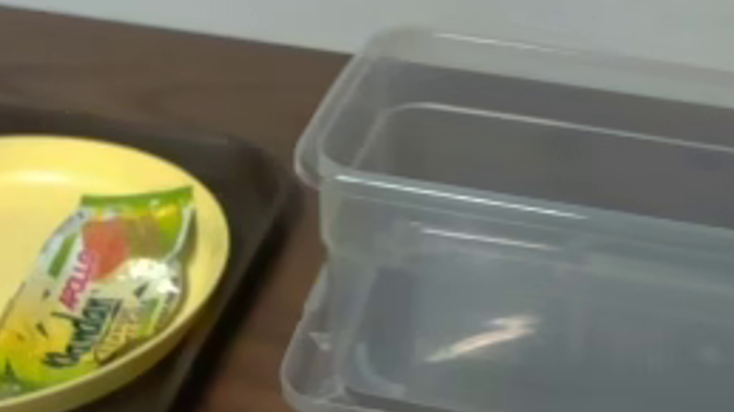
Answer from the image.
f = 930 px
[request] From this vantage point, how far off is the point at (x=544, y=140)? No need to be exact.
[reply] 0.37 meters.
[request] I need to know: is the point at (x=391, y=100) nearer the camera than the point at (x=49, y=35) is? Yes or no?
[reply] Yes.
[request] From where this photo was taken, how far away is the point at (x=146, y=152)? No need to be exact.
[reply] 0.49 meters.
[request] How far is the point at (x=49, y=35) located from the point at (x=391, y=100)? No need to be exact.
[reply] 0.34 meters.
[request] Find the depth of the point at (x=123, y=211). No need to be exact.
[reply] 0.42 meters.
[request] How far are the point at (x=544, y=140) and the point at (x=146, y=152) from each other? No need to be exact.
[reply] 0.22 meters.
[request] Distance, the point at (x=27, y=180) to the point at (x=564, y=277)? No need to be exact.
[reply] 0.27 meters.
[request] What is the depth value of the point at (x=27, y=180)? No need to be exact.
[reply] 0.45 meters.
